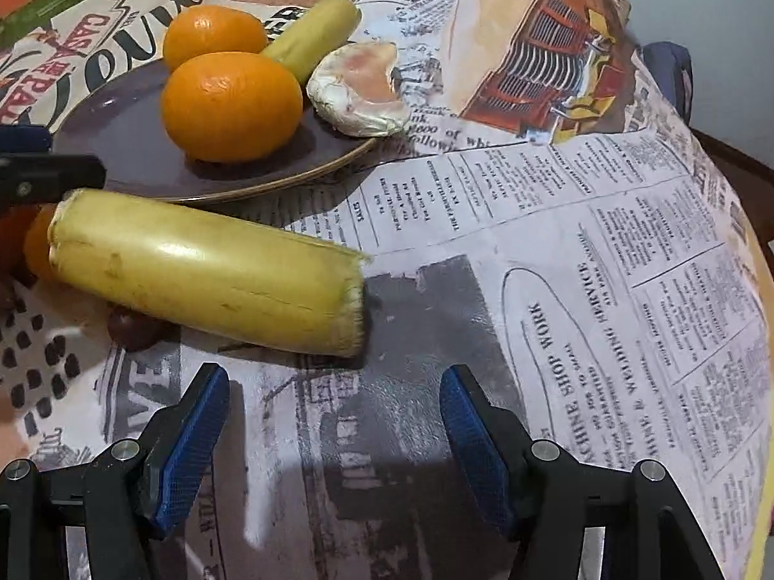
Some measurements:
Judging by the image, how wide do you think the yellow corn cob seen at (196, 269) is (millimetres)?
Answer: 35 millimetres.
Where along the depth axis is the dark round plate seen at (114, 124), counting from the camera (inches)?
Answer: 7.9 inches.
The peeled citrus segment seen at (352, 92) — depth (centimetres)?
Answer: 17.3 centimetres.
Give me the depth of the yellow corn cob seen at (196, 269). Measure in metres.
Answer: 0.108 metres.
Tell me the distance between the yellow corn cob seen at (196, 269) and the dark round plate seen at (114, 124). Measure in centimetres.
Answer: 15.9 centimetres.
